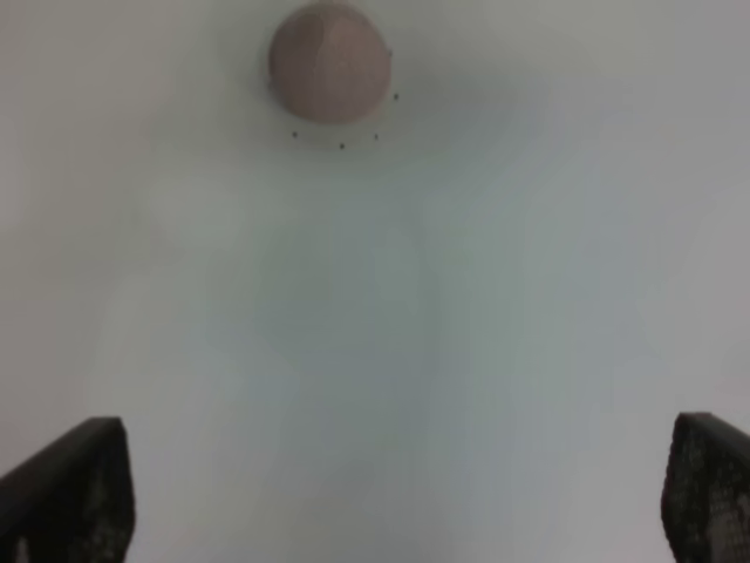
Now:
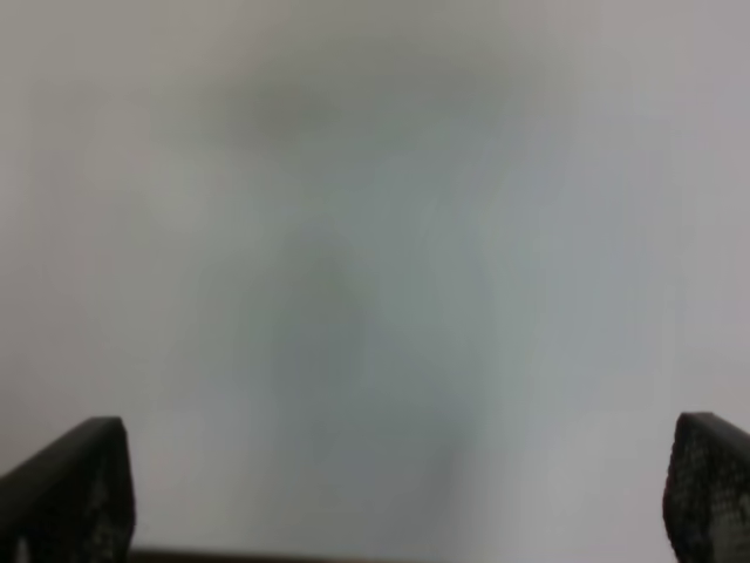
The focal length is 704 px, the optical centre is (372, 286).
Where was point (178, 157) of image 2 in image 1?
[166, 273]
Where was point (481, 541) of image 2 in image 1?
out of view
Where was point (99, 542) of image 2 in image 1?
on the gripper
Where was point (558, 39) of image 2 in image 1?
[567, 124]
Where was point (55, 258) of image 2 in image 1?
[47, 389]
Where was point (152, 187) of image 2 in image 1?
[141, 308]
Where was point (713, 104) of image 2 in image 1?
[730, 202]
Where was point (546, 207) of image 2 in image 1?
[550, 323]
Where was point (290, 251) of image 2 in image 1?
[286, 377]
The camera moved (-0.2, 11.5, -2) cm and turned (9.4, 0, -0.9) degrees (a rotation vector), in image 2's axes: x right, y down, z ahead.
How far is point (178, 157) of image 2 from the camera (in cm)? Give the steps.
Same point in image 1: (166, 273)
Lens distortion: small
With the camera's turn undone = (166, 273) rotated by (-9.4, 0, 0.9) degrees = (163, 386)
Disparity in y = 386 − 157 = 229 px
Pixels from centre = 386 − 286 = 100 px
Depth = (focal length × move down − pixels from centre × move ahead) ÷ disparity = (704 × 11.5 − 100 × (-2)) ÷ 229 = (8096 − (-200)) ÷ 229 = 8296 ÷ 229 = 36.2 cm
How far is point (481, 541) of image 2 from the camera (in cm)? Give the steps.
Same point in image 1: out of view, so can't triangulate
Depth by eye ≈ 30.2 cm
